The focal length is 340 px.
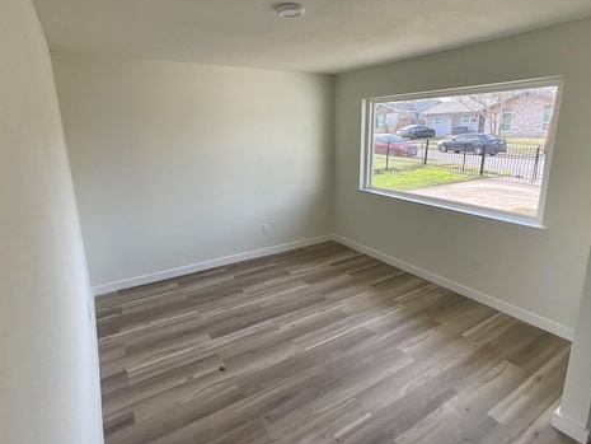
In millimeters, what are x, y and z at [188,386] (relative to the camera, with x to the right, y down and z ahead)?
(-696, 1060, 2274)

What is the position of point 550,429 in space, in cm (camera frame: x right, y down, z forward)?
(140, 113, 193)

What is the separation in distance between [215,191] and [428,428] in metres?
2.97

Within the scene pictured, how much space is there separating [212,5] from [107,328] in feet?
8.51

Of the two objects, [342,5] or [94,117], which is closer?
[342,5]

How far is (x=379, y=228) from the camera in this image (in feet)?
13.7

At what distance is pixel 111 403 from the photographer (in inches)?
84.0

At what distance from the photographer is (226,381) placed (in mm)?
2311

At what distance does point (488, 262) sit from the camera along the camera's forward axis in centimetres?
310

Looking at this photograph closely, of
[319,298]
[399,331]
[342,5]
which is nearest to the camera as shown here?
[342,5]

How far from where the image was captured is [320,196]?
4726mm

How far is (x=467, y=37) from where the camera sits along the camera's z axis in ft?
8.64

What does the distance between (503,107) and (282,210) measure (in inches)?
104

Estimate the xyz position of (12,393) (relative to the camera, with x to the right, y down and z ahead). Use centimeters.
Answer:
(-45, 27, 55)

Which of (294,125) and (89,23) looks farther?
(294,125)

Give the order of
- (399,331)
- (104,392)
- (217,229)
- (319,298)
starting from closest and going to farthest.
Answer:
(104,392)
(399,331)
(319,298)
(217,229)

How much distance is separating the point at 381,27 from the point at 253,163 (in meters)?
2.19

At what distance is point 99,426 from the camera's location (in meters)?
1.89

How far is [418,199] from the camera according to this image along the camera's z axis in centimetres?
374

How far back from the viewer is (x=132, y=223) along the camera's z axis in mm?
3505

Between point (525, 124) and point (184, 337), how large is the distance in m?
3.25

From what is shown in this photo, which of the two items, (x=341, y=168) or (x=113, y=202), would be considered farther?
(x=341, y=168)

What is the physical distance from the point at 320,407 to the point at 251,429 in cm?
42
